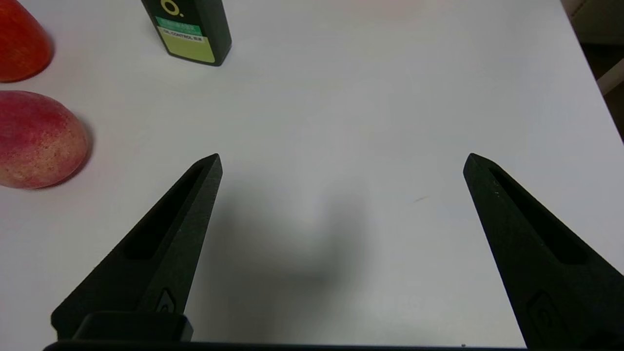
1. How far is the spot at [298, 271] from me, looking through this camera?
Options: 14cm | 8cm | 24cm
24cm
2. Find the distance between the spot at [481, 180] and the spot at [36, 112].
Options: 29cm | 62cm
29cm
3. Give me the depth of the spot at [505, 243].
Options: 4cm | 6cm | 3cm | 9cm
9cm
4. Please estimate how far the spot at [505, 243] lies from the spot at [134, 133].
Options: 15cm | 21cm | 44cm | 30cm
30cm
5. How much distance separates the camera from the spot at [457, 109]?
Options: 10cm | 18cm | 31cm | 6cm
31cm
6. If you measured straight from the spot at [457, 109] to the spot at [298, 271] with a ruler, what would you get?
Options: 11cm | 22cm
22cm
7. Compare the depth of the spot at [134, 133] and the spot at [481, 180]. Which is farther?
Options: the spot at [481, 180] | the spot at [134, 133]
the spot at [134, 133]
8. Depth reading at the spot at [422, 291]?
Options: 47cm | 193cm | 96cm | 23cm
23cm
